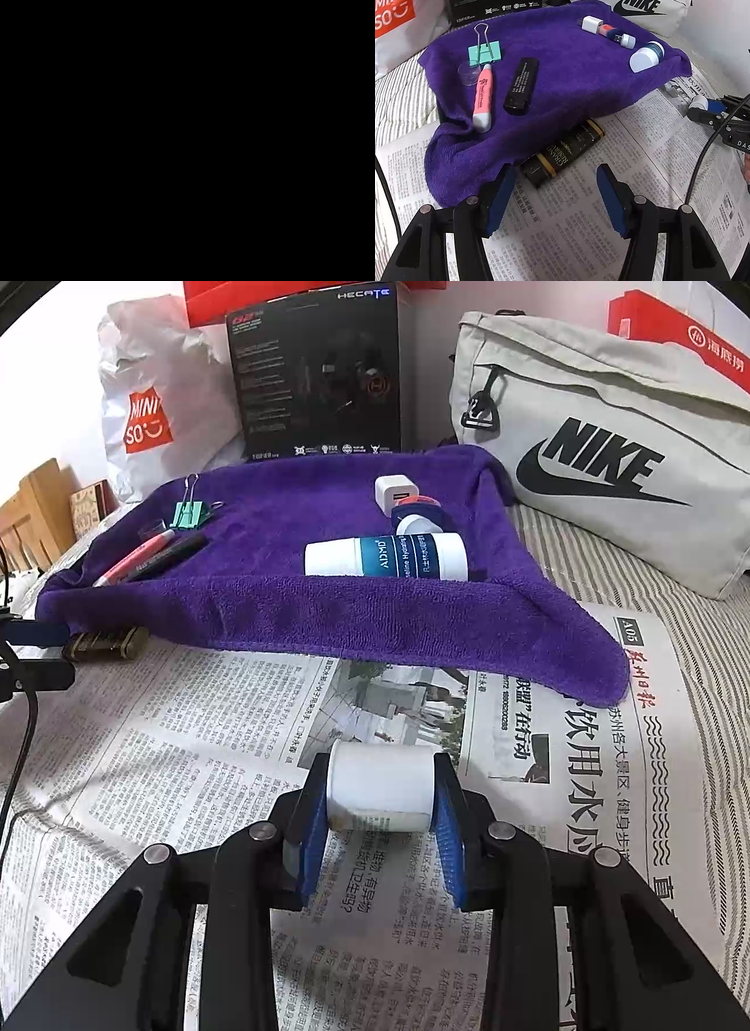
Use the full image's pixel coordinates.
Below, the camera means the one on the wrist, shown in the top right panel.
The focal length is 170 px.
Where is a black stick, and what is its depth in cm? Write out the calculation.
Location: (521, 86)
Opposite edges: (512, 82), (534, 89)
Span in the image = √((534 − 512)² + (89 − 82)²) = 23 px
Actual span ≈ 2.3 cm
Distance from the camera = focal length × actual span ÷ span in the image = 170 × 2.3 ÷ 23 = 17.0 cm
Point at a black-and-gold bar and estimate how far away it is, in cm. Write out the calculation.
Location: (564, 150)
Opposite edges: (555, 141), (571, 163)
Span in the image = √((571 − 555)² + (163 − 141)²) = 27 px
Actual span ≈ 2.2 cm
Distance from the camera = focal length × actual span ÷ span in the image = 170 × 2.2 ÷ 27 = 13.9 cm
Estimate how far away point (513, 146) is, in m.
0.111
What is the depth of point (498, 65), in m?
0.193
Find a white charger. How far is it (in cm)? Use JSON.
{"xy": [592, 24], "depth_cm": 24.9}
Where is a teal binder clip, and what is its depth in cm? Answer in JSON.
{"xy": [484, 52], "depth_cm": 18.8}
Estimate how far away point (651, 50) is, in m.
0.189
